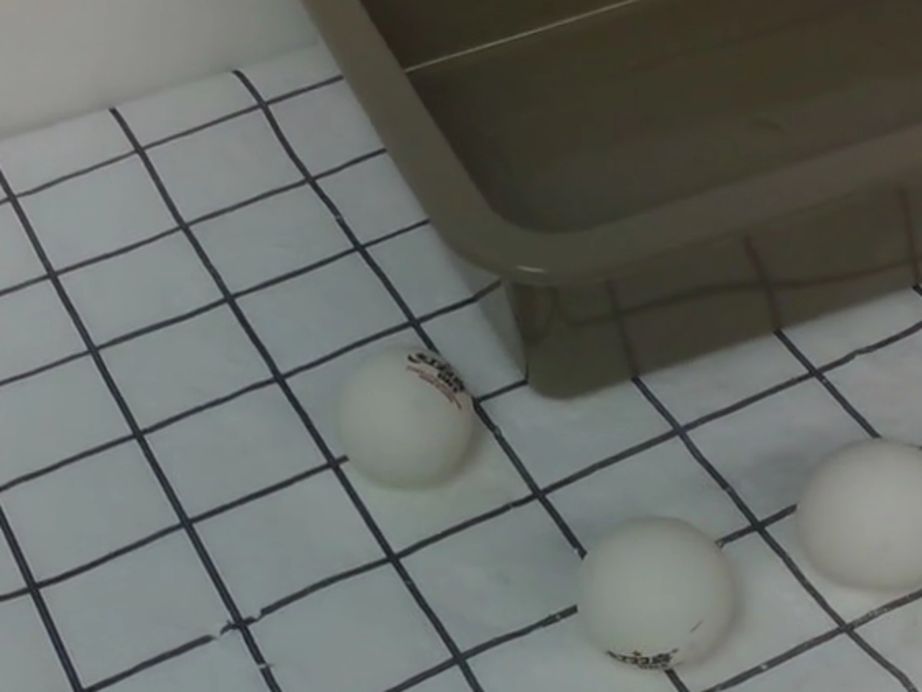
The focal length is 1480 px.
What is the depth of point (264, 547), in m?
0.43
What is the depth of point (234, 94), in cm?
54.8
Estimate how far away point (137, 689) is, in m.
0.41
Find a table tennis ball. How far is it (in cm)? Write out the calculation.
Location: (654, 572)
Edge pixels: (578, 593), (736, 593)
Size in pixels = 736 − 578 = 158 px
Physical size ≈ 4.1 cm
Distance = focal length × physical size ÷ size in pixels = 1480 × 4.1 ÷ 158 = 38.4 cm
